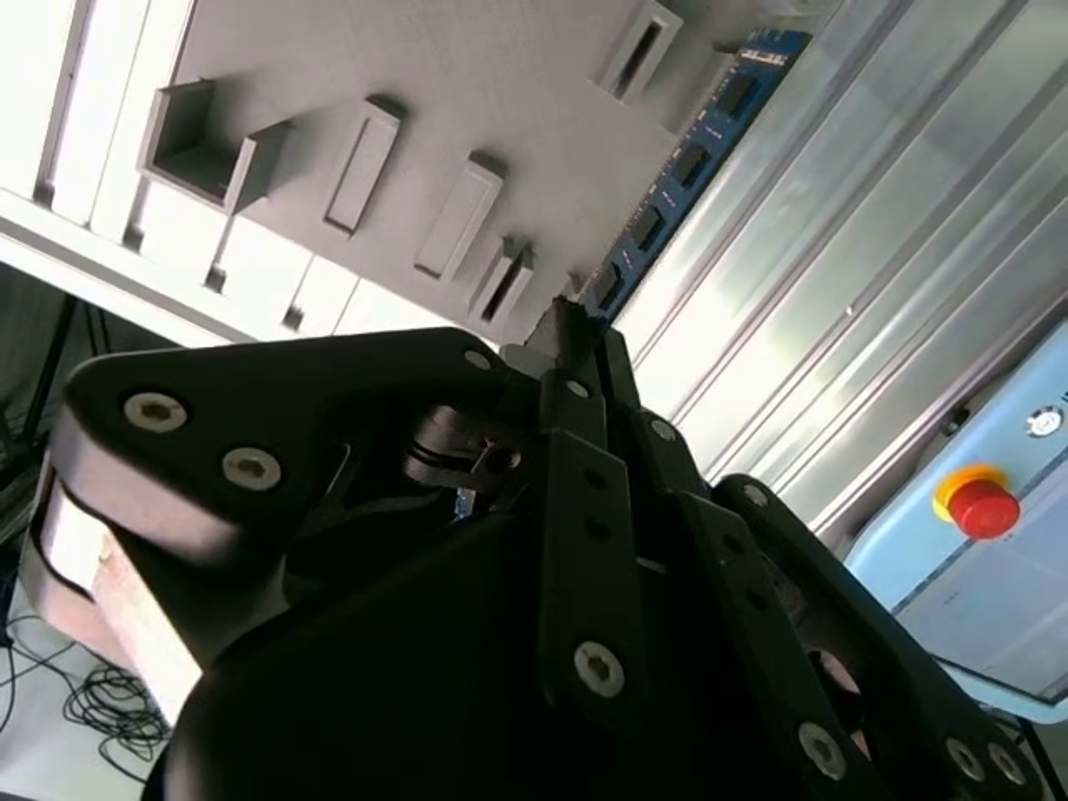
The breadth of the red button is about 1.1 inches.
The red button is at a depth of 12.7 inches.
